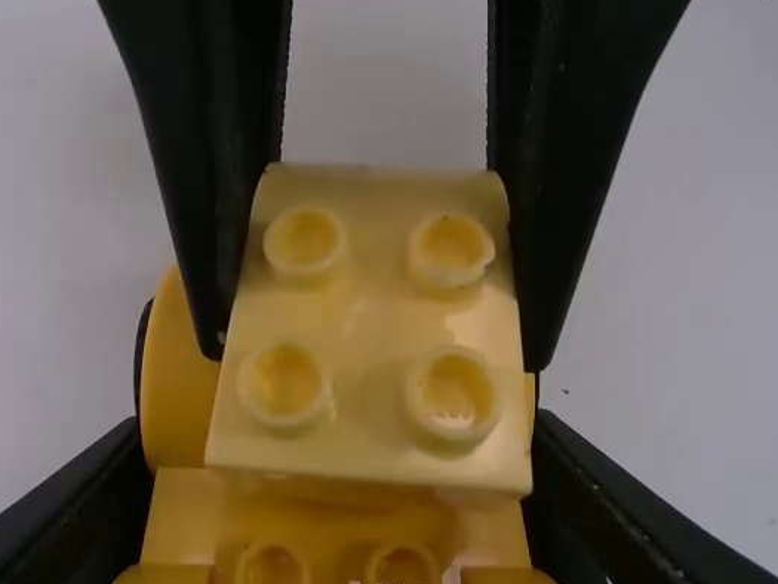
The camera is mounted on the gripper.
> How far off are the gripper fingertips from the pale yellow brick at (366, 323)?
About 3.9 cm.
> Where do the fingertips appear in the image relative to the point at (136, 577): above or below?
Above.
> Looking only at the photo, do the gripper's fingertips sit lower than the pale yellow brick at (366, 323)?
Yes.
